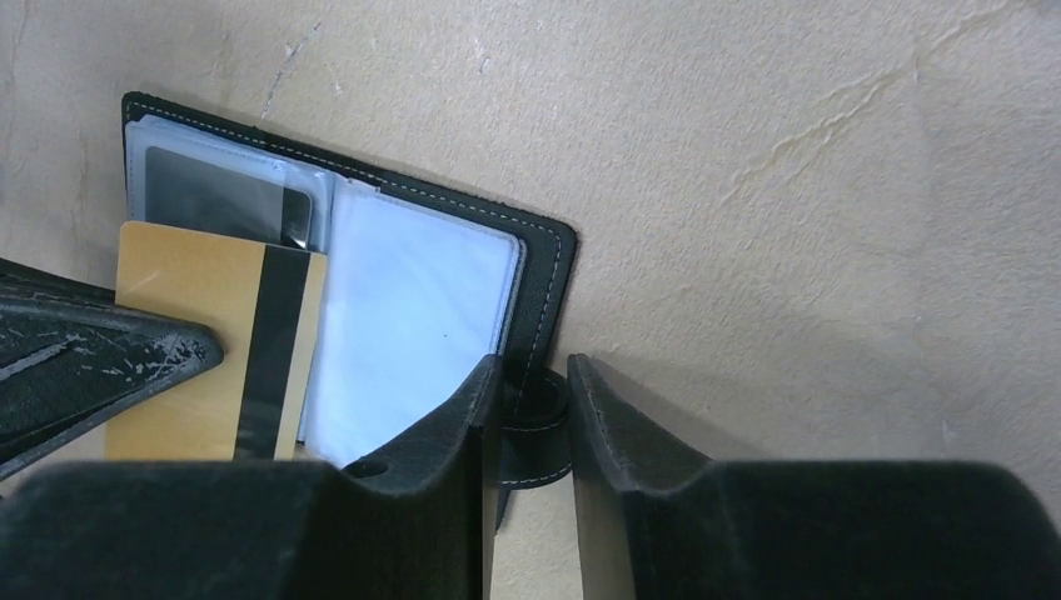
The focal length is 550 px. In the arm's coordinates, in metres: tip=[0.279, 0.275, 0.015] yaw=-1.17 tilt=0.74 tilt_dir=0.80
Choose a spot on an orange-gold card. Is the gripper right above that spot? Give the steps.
Orange-gold card: pixel (240, 286)
Where the gripper would land: (537, 362)
Offset right in the image ≈ -0.088 m
Offset up in the image ≈ 0.018 m
Image right, in the arm's axes = (cos(yaw), sin(yaw)) = (cos(-1.17), sin(-1.17)) = (0.390, -0.921)
Image up, in the arm's axes = (-sin(yaw), cos(yaw)) = (0.921, 0.390)
Move = offset right × image right + offset up × image up = -0.088 × (0.390, -0.921) + 0.018 × (0.921, 0.390) = (-0.018, 0.088) m
Target = tip + move = (0.279, 0.275) + (-0.018, 0.088) = (0.261, 0.363) m
Distance to move = √((-0.018)² + 0.088²) = 0.090 m
Lined up (within 0.02 m)? 0.090 ≥ 0.02, so no
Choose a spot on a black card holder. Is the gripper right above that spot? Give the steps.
Black card holder: pixel (536, 456)
Where the gripper would land: (537, 362)
Offset right in the image ≈ 0.000 m
Offset up in the image ≈ -0.028 m
Image right, in the arm's axes = (cos(yaw), sin(yaw)) = (cos(-1.17), sin(-1.17)) = (0.390, -0.921)
Image up, in the arm's axes = (-sin(yaw), cos(yaw)) = (0.921, 0.390)
Move = offset right × image right + offset up × image up = 0.000 × (0.390, -0.921) + (-0.028) × (0.921, 0.390) = (-0.026, -0.011) m
Target = tip + move = (0.279, 0.275) + (-0.026, -0.011) = (0.253, 0.264) m
Distance to move = √((-0.026)² + (-0.011)²) = 0.028 m
Lined up (within 0.02 m)? 0.028 ≥ 0.02, so no
